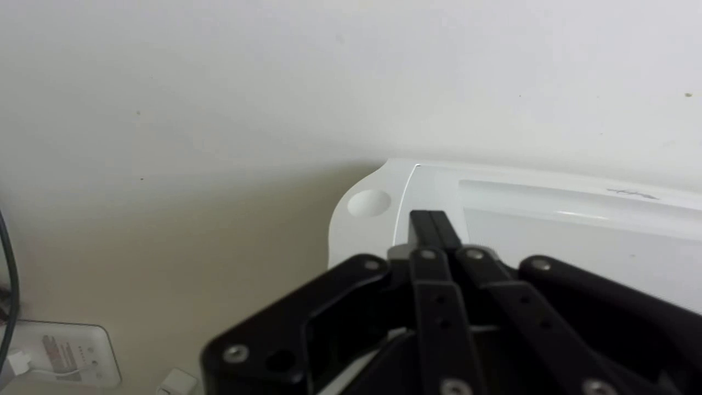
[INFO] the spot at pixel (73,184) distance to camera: 51.7 centimetres
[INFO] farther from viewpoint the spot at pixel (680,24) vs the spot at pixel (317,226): The spot at pixel (317,226)
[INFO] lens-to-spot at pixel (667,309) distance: 10.0 centimetres
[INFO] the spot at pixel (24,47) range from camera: 46.3 centimetres
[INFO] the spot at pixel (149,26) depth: 42.8 centimetres
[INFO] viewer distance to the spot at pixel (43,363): 62.9 centimetres
